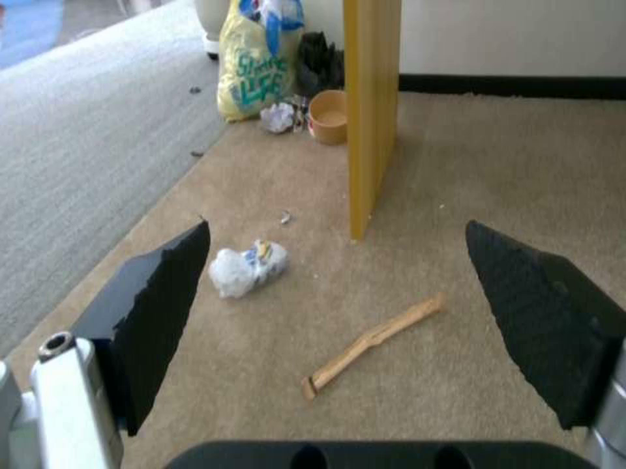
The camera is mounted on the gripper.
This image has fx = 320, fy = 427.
Camera-to-spot at [424, 379] range? (Unit: centimeters) -> 46.3cm.
Depth to the wooden stick at [371, 344], please. (Unit: centimeters) -> 50.4cm.
please estimate depth for the desk leg at [371, 118]
(Unit: centimeters) -> 62.1cm.
How far is the spot at [510, 430] from where the picture was taken? (Unit: centimeters) -> 40.7cm.
In this picture, how far from the camera is the spot at [302, 348]? (Unit: centimeters) -> 52.1cm.
Need depth of the spot at [112, 58] from the camera. (Unit: centimeters) -> 201.1cm.
Of the spot at [159, 32] and the spot at [1, 274], which has the smaller depth? -> The spot at [1, 274].
